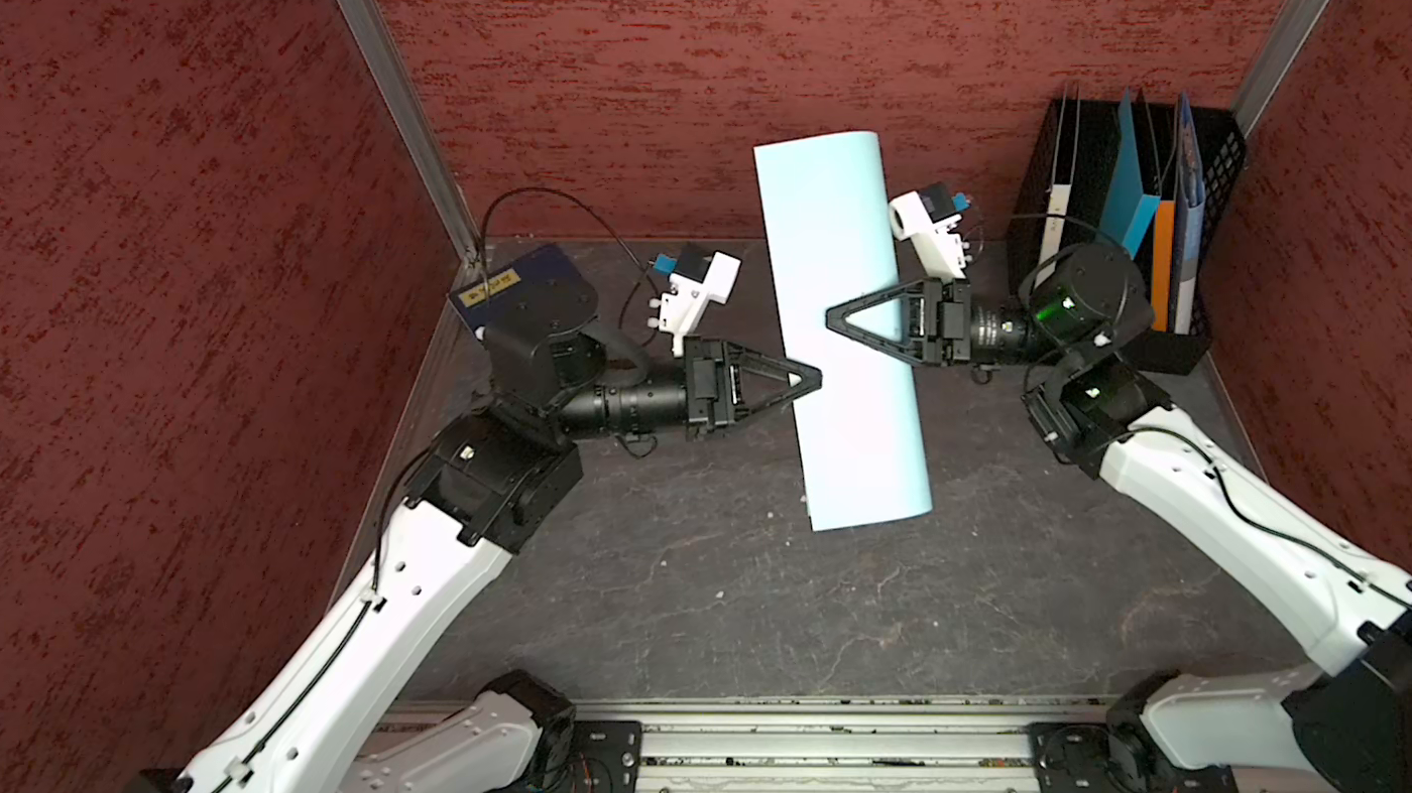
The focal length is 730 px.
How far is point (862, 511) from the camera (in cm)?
55.0
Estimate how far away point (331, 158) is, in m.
0.90
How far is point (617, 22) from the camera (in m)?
0.96
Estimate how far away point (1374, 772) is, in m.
0.42
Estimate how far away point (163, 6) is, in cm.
65.7
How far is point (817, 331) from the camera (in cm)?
55.4
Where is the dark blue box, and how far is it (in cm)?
(539, 296), 46.8 cm
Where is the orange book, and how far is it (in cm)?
(1167, 211), 88.5 cm
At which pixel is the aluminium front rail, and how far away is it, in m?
(715, 787), 0.743 m
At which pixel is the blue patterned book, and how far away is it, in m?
(1188, 185), 0.924 m
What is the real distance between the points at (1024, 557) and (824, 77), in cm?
68.4
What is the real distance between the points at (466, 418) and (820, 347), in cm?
25.4
